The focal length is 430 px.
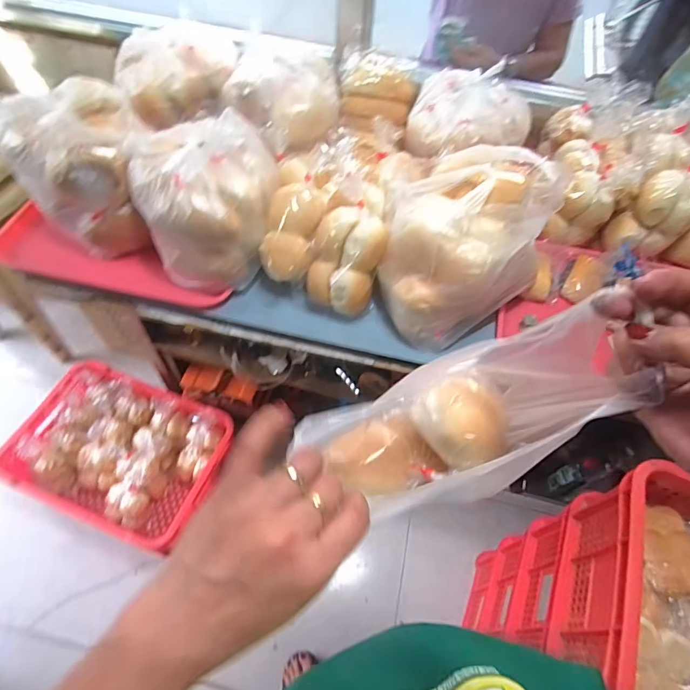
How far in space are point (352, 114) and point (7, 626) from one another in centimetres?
160.1

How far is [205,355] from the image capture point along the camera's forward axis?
1.066 metres

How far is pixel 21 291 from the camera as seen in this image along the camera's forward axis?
1.214m

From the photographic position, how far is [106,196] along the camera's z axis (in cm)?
65.9

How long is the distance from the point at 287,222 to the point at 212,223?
0.389ft

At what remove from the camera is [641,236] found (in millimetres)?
760

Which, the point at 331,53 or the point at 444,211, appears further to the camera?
the point at 331,53

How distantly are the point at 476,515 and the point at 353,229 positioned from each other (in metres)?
0.942

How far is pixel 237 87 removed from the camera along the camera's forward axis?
0.774 meters

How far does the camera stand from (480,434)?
335 mm

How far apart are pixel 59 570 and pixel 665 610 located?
1.519 metres

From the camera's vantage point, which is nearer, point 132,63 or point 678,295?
point 678,295

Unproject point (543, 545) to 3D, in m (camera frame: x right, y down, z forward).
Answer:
(0.389, 0.391, 0.843)

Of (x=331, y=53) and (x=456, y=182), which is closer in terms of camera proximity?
(x=456, y=182)

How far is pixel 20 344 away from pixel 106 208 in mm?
1222

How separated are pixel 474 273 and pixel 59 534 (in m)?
1.455

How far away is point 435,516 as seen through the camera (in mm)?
1222

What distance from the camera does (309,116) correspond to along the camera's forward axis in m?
0.789

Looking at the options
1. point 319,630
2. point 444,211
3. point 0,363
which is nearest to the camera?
point 444,211

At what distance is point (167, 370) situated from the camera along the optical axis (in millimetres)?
1202

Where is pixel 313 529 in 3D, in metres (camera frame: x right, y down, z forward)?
(-0.017, 0.101, 0.237)

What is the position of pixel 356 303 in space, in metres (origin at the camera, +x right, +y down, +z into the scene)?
(0.018, -0.067, 0.692)

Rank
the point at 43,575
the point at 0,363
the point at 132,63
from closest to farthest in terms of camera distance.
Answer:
1. the point at 132,63
2. the point at 43,575
3. the point at 0,363
